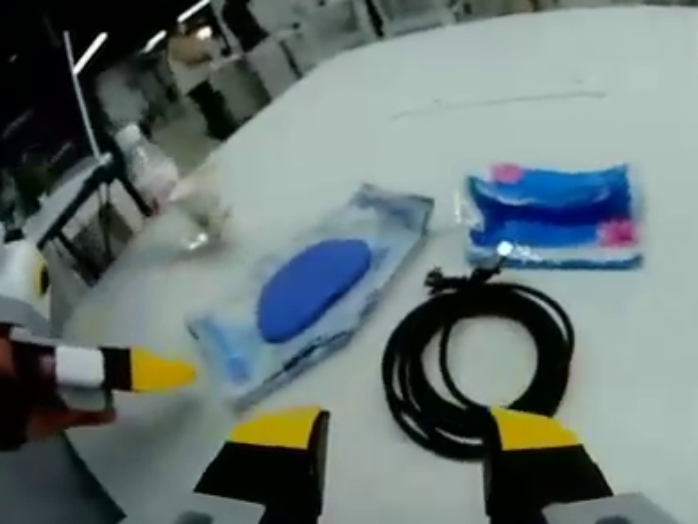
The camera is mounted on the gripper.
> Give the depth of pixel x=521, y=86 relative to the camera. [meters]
0.440 meters
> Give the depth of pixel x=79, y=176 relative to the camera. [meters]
0.549 meters
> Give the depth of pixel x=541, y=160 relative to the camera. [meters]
0.314 meters
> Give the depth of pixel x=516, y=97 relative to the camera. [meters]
0.424 meters
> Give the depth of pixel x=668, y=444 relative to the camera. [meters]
0.121 meters
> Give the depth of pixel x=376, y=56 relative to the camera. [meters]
0.869 meters
